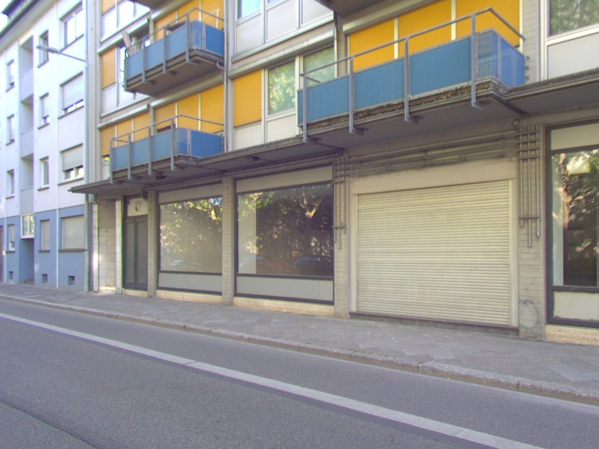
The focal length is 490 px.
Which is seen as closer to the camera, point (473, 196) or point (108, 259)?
point (473, 196)

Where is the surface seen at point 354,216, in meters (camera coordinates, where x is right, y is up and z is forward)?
(1.18, 0.17, 10.38)

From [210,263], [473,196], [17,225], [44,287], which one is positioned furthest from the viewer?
[17,225]

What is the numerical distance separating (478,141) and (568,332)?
3397 millimetres

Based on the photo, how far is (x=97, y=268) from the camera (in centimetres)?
1880

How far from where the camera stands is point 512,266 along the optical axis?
799 cm

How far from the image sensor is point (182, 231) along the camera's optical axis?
16694mm

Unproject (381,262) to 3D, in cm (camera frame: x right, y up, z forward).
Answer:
(166, -74, 987)

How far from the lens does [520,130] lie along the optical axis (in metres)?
7.89

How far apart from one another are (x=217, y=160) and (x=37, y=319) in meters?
6.18

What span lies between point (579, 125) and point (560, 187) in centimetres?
104

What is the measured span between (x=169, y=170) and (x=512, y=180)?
8.56 m

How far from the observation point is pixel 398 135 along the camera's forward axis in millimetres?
9296

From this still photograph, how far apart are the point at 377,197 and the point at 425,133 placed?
1614mm

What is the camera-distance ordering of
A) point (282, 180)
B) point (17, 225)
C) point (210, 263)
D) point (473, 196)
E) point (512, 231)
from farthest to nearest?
point (17, 225)
point (210, 263)
point (282, 180)
point (473, 196)
point (512, 231)

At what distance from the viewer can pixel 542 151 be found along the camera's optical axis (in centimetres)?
763

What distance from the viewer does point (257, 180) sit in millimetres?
12671

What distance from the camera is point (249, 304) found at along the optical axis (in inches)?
499

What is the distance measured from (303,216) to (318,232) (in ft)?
3.75

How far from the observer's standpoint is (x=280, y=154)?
11108mm

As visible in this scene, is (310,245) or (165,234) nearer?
(165,234)

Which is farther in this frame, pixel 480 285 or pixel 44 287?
pixel 44 287

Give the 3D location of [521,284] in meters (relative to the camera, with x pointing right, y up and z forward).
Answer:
(3.65, -0.95, 7.84)
